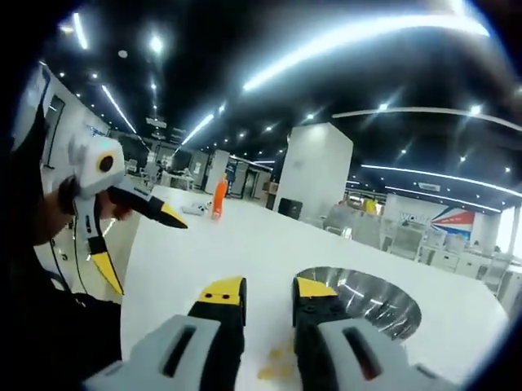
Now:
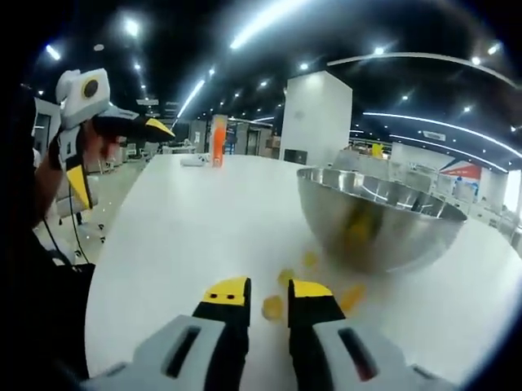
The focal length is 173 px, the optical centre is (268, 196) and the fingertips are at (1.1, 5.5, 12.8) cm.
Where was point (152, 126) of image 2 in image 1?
[167, 214]
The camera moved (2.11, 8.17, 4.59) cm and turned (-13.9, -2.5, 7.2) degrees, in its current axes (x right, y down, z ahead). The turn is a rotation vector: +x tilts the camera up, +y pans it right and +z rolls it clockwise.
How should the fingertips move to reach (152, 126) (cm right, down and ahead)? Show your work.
Match in image 1: (167, 214)
Lens distortion: too large to triangulate
Depth by eye ≈ 17.4 cm
Right of the camera ≈ -15.1 cm
Down from the camera ≈ -9.1 cm
From the fingertips = (right, down, depth) - fingertips = (-15.1, -9.1, 17.4) - (1.1, 5.5, 12.8) = (-16.2, -14.6, 4.6) cm
Would closing now pinch that exact spot? no
